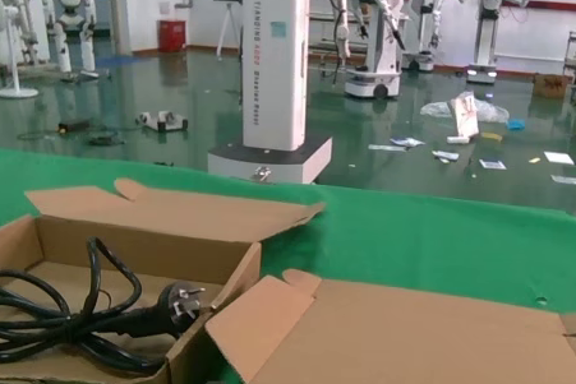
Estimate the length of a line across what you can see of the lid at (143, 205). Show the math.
True span ≈ 30.8 cm
Edges: (30, 192), (299, 225)
Span in the image = √((299 - 30)² + (225 - 192)²) = 271 px
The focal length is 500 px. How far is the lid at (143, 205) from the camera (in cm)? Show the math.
Depth = focal length · true span / span in the image = 500 · 30.8 / 271 = 56.8 cm
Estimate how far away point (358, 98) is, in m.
5.50
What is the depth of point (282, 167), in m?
2.43
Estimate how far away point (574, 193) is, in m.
3.21
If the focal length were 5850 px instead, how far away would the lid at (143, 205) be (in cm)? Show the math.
Depth = focal length · true span / span in the image = 5850 · 30.8 / 271 = 664.9 cm
